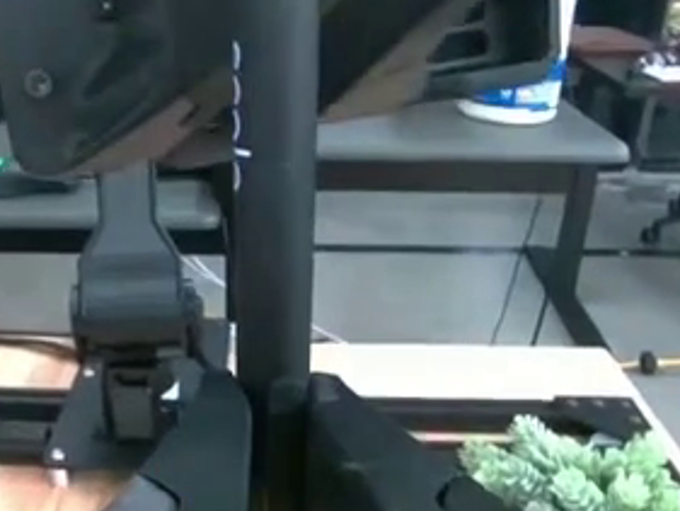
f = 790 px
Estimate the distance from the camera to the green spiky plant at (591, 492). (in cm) about 37.6 cm
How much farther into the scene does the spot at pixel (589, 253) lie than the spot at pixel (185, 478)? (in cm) about 294.9 cm
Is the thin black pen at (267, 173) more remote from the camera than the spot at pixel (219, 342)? no
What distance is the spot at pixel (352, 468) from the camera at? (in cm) about 7.6 cm
